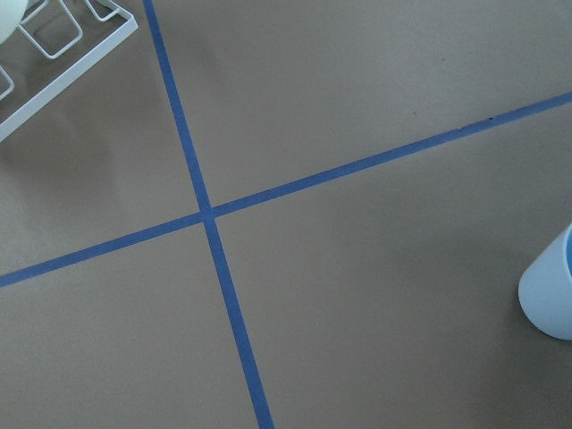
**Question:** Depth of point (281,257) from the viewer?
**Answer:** about 333 millimeters

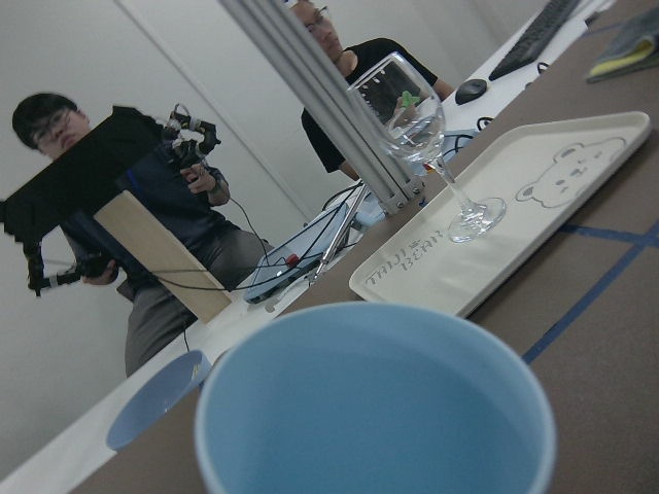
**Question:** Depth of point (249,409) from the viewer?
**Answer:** about 165 millimeters

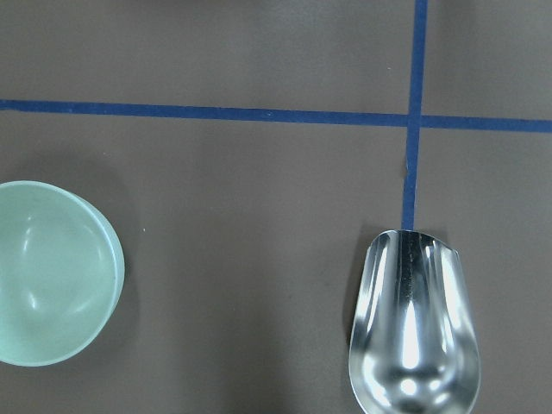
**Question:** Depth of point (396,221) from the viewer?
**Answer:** about 331 millimeters

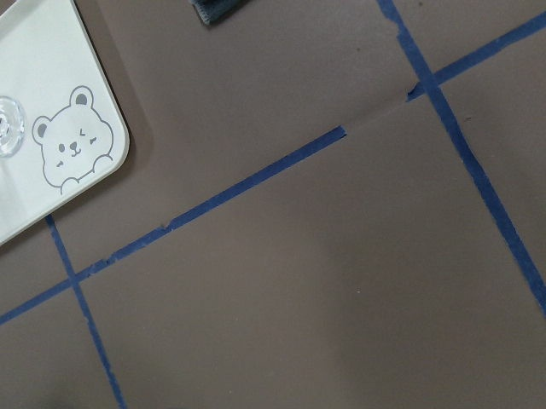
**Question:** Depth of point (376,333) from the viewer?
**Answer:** about 320 millimeters

